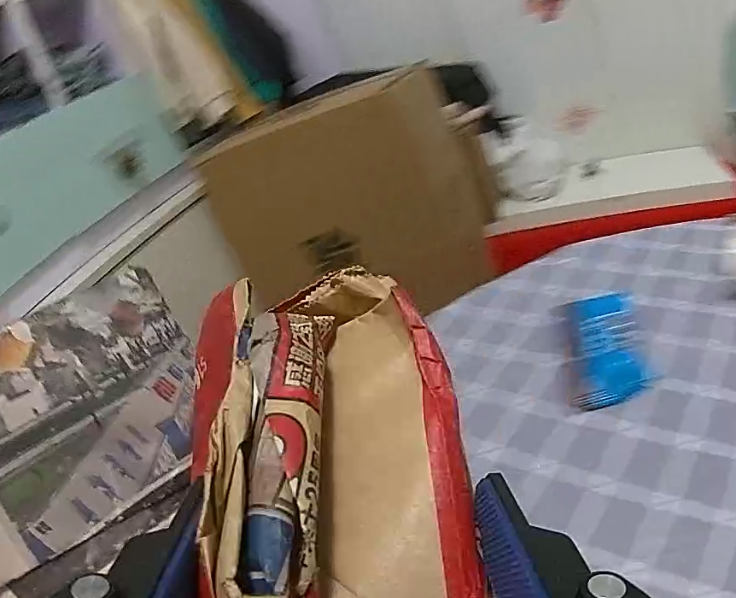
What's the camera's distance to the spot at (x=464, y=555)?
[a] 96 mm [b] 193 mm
[a]
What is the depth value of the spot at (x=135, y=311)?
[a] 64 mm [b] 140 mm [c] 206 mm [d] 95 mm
[c]
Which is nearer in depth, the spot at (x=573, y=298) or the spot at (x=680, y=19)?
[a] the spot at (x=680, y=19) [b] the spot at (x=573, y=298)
[b]
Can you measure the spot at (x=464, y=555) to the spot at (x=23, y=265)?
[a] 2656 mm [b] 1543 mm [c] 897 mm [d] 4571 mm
[c]
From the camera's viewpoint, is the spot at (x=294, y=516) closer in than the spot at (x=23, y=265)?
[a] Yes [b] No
[a]
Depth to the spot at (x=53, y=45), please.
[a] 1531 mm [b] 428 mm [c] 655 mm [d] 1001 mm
[d]
